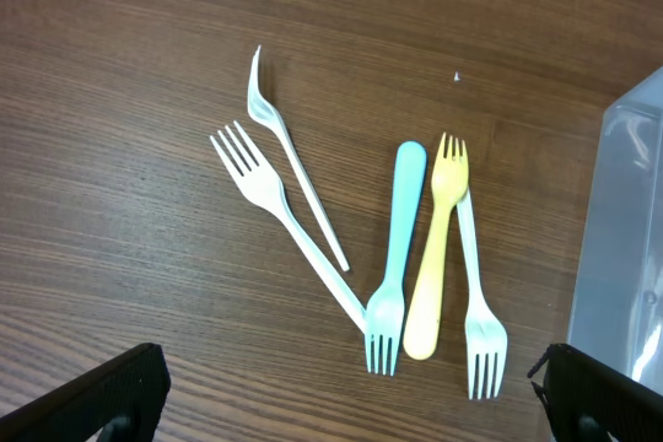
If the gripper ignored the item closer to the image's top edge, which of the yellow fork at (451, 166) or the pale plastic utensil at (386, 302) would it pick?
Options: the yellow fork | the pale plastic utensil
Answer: the pale plastic utensil
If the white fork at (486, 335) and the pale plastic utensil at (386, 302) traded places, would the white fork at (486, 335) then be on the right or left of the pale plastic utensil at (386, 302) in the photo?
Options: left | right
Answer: left
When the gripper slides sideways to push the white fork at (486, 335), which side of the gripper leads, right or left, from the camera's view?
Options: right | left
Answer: right
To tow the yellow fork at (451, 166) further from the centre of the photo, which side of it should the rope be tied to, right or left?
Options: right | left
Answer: right
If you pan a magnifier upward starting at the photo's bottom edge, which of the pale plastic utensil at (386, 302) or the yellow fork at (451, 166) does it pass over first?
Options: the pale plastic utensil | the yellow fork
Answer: the pale plastic utensil
